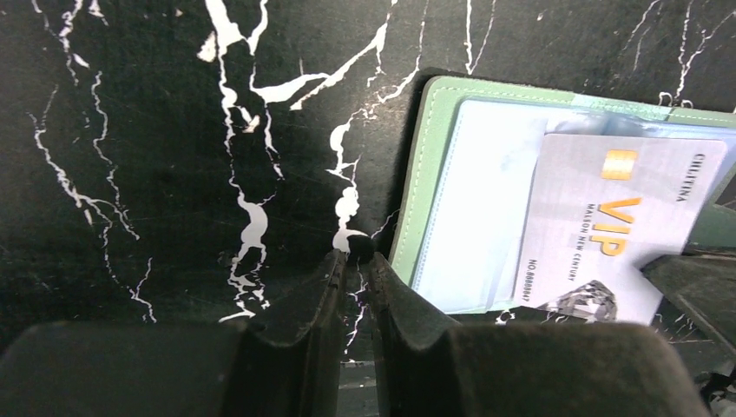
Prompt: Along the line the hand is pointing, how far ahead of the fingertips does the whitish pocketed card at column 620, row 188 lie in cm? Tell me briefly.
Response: 1.2 centimeters in the pointing direction.

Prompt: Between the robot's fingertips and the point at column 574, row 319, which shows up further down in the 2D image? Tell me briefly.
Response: The point at column 574, row 319 is further down in the 2D image.

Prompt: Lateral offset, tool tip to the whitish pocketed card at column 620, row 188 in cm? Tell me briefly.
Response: 9.8 centimeters to the right, approximately.

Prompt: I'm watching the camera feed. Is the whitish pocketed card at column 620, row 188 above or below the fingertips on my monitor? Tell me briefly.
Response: In the image, the whitish pocketed card at column 620, row 188 is above the fingertips.

